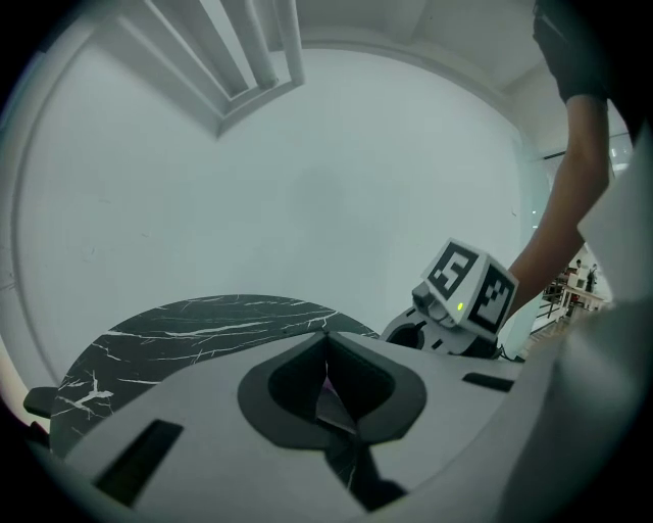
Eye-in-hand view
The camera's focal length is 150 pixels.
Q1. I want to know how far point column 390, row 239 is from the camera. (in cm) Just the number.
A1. 79.6

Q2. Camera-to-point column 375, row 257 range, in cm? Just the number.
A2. 81.4

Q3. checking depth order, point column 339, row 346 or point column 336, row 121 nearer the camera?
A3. point column 339, row 346

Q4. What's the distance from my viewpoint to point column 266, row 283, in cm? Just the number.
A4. 83.7

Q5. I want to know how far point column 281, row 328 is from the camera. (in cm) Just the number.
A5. 43.3

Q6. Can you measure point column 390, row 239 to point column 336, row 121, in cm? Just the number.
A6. 73.4

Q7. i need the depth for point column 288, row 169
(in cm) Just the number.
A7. 74.3

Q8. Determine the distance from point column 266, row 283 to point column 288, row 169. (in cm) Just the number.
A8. 63.9

